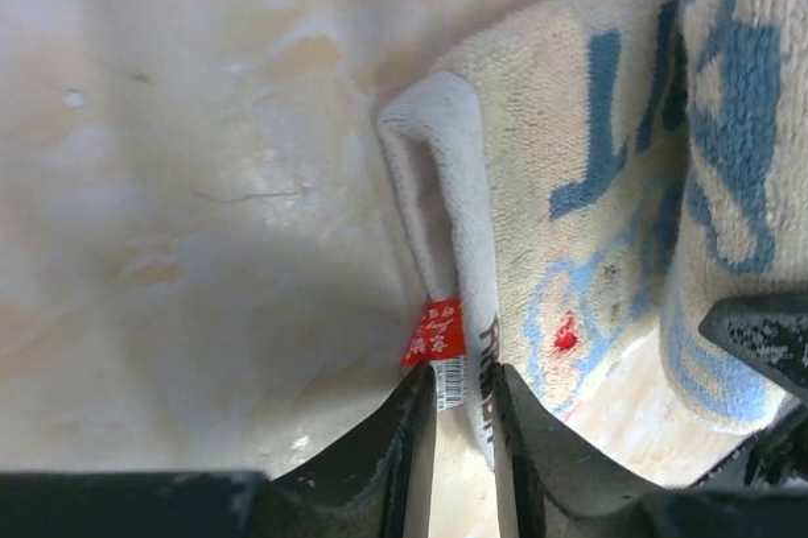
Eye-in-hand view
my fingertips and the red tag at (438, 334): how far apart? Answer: I estimate 1.7 cm.
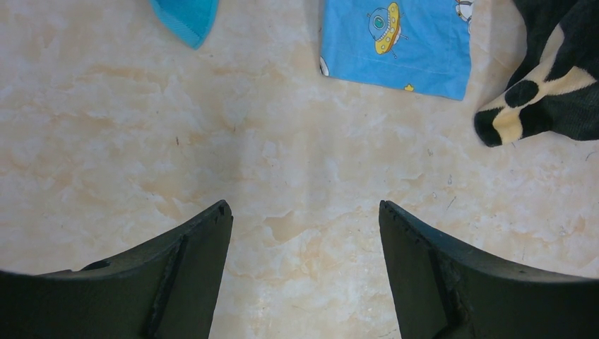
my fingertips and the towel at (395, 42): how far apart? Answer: I estimate 25.9 cm.
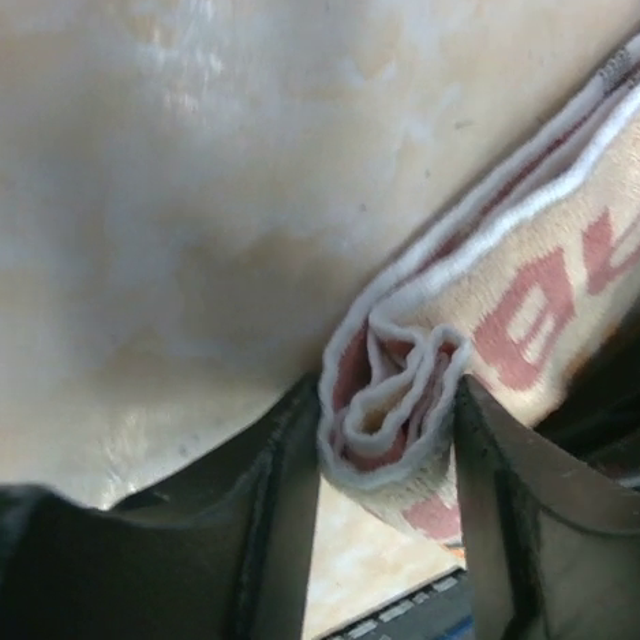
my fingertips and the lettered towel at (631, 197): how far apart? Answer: I estimate 8.9 cm.
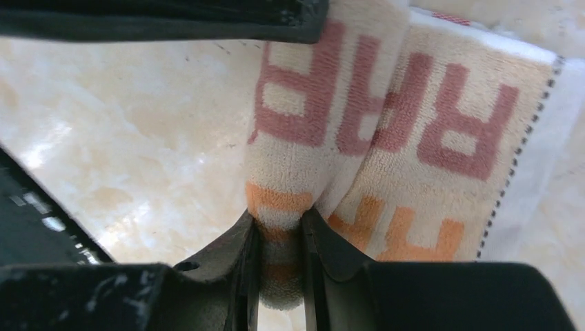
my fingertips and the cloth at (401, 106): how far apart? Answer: I estimate 7.2 cm.
